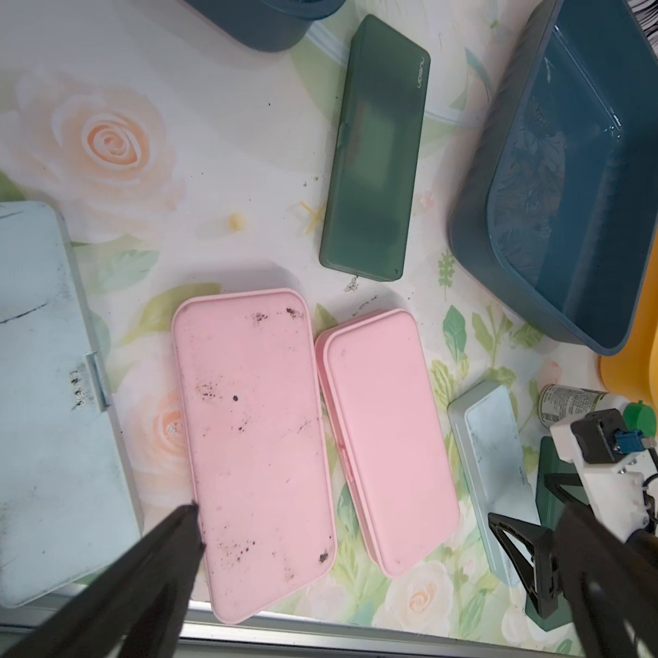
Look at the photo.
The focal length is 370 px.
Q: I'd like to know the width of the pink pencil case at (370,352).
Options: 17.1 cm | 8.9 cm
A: 8.9 cm
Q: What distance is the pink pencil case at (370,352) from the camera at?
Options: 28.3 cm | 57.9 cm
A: 28.3 cm
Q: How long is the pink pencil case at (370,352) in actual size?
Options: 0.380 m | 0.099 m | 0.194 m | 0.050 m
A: 0.194 m
